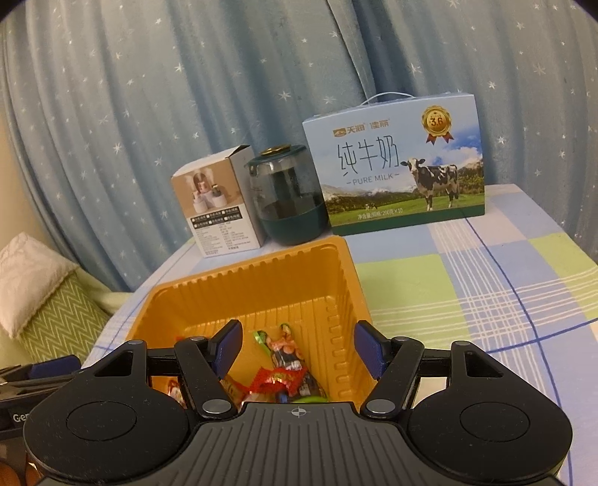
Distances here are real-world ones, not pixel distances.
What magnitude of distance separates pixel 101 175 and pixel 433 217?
1.081 meters

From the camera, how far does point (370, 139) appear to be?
1.258 feet

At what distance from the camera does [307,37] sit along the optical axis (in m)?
0.425

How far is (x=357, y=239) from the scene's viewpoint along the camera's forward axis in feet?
1.498

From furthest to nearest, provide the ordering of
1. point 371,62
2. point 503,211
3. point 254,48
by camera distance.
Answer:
point 254,48 → point 371,62 → point 503,211

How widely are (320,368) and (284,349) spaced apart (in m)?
0.041

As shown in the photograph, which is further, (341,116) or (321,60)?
(321,60)

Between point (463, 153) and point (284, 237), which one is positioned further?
point (284, 237)

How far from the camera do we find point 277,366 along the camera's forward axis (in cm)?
25.6

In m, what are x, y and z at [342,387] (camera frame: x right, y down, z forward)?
(0.041, 0.119, 0.237)

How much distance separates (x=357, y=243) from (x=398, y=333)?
201 millimetres

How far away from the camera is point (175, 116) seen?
0.633 m

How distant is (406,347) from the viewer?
0.279 ft

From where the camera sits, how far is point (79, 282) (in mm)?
890

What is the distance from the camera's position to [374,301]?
0.324 metres

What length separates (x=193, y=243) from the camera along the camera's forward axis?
66.3 centimetres

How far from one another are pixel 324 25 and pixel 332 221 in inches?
15.62

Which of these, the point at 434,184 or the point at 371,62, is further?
the point at 371,62

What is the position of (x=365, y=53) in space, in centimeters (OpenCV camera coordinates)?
(13.5, -41.4, 44.1)

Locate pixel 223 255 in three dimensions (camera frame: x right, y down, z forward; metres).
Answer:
(-0.152, -0.006, 0.551)

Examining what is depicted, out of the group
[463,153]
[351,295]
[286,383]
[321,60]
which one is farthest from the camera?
[321,60]

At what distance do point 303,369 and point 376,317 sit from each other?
0.108 meters

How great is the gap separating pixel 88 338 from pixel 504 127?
1.455 m
